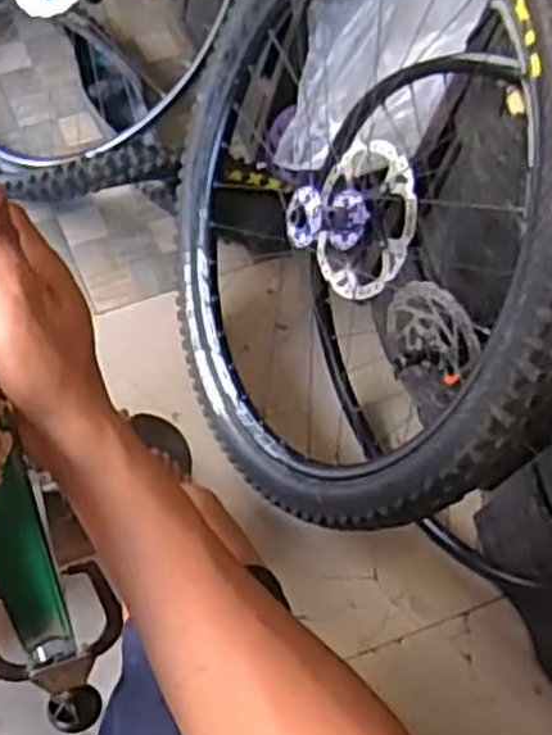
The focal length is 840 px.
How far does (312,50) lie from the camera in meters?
1.12

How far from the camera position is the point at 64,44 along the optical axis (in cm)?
147.5

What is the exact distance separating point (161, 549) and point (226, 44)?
906 millimetres

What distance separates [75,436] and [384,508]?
536 millimetres

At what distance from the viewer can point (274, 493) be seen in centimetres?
104.3

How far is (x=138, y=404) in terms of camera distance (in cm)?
122.8

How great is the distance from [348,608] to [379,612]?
3.9cm

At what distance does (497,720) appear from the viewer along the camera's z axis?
1096mm

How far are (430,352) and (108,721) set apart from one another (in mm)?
554

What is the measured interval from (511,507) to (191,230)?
1.883 ft

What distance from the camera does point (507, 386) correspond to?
0.74 meters

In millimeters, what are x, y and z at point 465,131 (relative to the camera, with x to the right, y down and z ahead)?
(194, -250, 979)

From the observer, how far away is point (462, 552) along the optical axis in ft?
3.60

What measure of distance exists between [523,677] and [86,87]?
1119mm

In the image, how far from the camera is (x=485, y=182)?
3.148ft

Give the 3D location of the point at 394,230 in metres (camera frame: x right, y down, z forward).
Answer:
(0.122, -0.147, 0.975)

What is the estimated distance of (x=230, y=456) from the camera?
1.14m

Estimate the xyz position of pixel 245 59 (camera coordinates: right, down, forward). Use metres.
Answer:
(-0.048, -0.398, 1.133)
